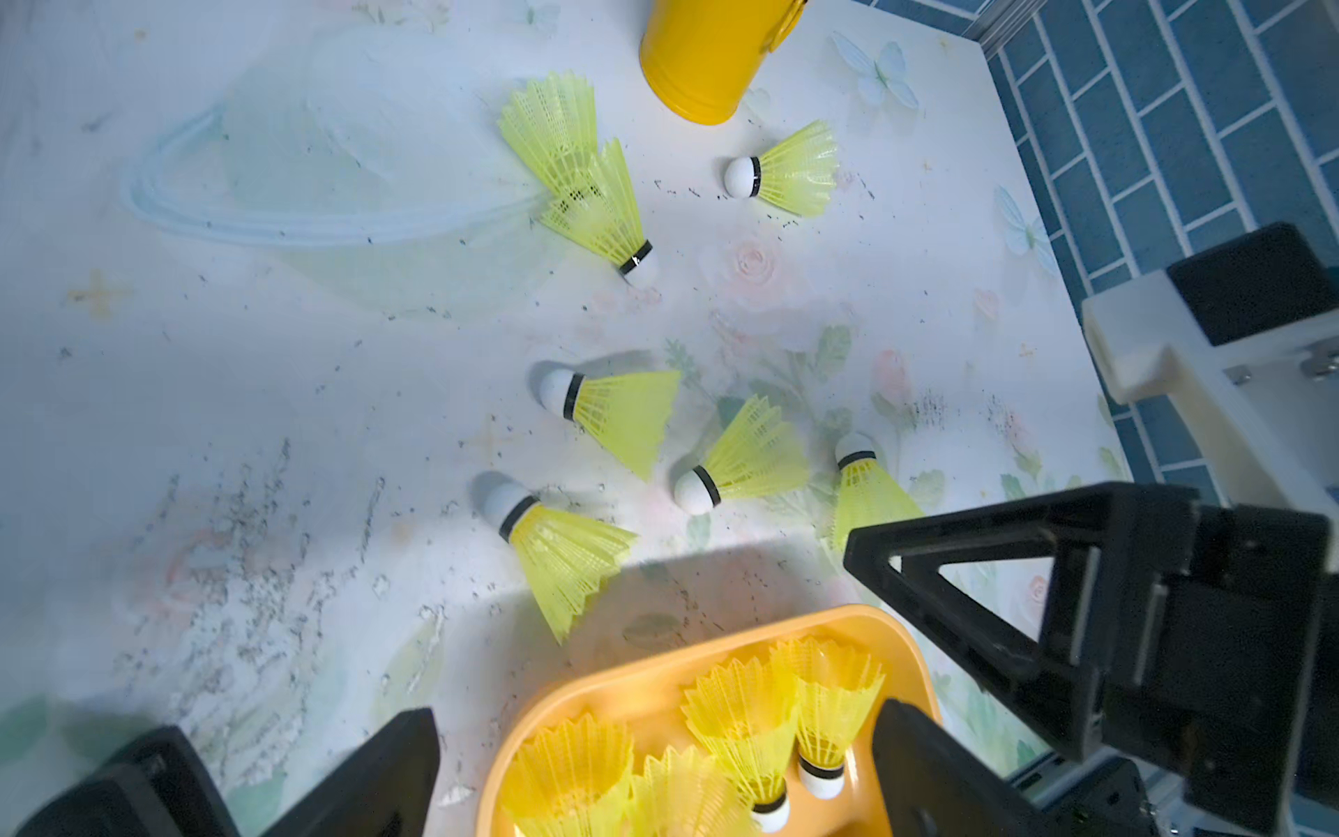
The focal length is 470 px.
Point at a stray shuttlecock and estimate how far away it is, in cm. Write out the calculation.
Position in the image: (621, 408)
Edge pixels: (540, 389), (665, 426)
Size in the image = √((665 - 540)² + (426 - 389)²) = 130 px
Actual size ≈ 7.7 cm
Depth = focal length × actual size / size in the image = 470 × 7.7 / 130 = 27.8 cm
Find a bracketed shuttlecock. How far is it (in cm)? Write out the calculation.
Position in the image: (741, 704)
Edge pixels: (721, 766), (799, 709)
Size in the image = √((799 - 721)² + (766 - 709)²) = 97 px
Actual size ≈ 4.9 cm
Depth = focal length × actual size / size in the image = 470 × 4.9 / 97 = 23.7 cm
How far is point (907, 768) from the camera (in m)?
0.080
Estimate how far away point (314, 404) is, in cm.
24.1
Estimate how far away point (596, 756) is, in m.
0.221
